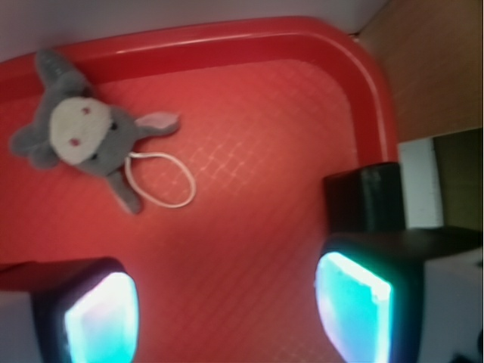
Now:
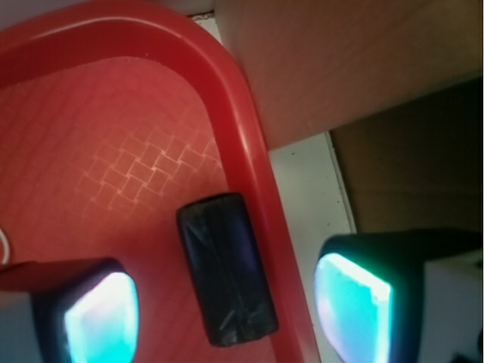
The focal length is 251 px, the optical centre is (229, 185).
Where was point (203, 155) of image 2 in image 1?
[343, 141]
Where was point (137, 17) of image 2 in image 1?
[317, 34]
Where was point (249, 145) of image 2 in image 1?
[387, 137]
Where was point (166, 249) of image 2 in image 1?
[307, 207]
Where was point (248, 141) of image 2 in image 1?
[386, 134]
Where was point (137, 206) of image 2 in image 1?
[291, 172]
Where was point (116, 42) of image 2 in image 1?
[294, 50]
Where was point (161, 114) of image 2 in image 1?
[316, 107]
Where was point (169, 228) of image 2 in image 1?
[312, 192]
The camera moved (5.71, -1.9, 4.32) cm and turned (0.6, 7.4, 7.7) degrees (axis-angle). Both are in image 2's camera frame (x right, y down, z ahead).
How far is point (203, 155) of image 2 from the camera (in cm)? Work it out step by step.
Match in image 1: (343, 141)
Lens distortion: small
Without the rotation = (343, 141) rotated by (-0.6, -7.4, -7.7) degrees = (299, 134)
Disparity in x = 299 - 203 = 96 px
Pixels from centre = 299 - 229 = 70 px
Depth = (focal length · move right - pixels from centre · move ahead) / disparity = (251 · 5.71 - 70 · 4.32) / 96 = (1433.21 - 302.4) / 96 = 1130.81 / 96 = 11.8 cm
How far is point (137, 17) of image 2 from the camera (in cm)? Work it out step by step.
Match in image 1: (317, 34)
Lens distortion: too large to triangulate
Depth by eye ≈ 9.6 cm
